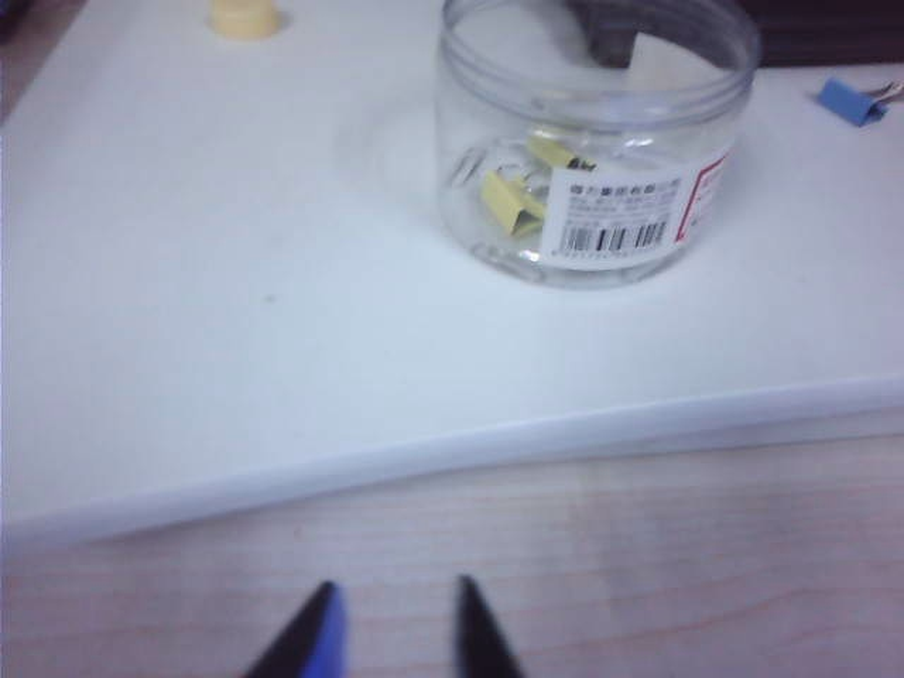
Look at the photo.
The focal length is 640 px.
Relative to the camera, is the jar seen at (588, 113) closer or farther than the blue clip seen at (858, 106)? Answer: closer
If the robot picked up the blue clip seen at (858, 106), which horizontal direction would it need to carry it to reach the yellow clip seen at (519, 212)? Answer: left
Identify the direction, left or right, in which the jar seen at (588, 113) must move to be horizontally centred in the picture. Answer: left
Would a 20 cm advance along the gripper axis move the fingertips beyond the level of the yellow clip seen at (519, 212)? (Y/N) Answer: Y
